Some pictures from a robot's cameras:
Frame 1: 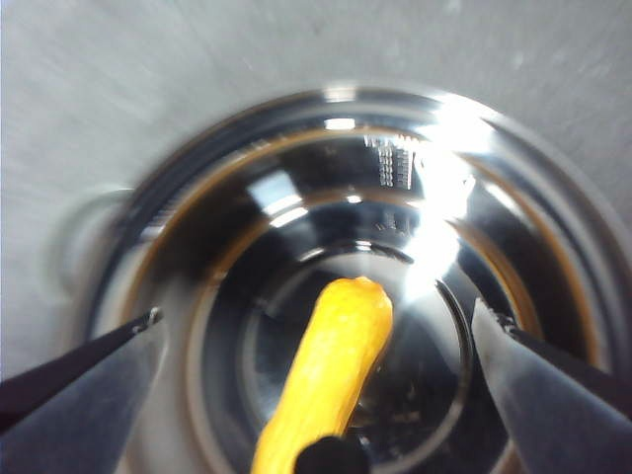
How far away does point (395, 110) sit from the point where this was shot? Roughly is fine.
188 millimeters
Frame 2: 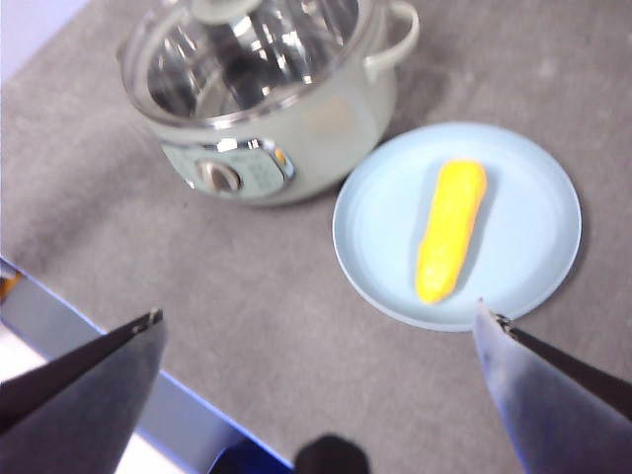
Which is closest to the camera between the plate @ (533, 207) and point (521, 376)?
point (521, 376)
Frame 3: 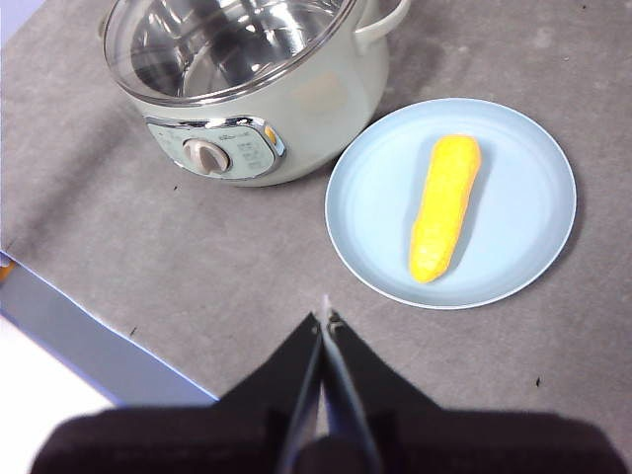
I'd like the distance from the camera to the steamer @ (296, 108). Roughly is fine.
343 millimeters
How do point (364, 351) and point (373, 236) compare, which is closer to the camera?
point (364, 351)
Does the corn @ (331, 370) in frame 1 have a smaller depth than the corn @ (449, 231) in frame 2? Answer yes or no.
yes
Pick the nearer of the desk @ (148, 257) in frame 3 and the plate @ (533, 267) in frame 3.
the plate
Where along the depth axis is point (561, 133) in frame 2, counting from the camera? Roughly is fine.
408 millimeters
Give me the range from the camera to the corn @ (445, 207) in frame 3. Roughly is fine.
351 millimeters
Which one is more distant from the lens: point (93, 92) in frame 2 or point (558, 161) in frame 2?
point (93, 92) in frame 2
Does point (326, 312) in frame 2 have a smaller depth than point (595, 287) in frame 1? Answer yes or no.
no
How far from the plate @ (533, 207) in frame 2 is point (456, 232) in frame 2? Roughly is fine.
78 millimeters
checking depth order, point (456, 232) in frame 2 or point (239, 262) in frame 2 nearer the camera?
point (456, 232) in frame 2
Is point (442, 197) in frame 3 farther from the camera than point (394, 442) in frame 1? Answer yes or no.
yes
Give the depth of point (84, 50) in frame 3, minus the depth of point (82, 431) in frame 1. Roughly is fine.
552 millimeters
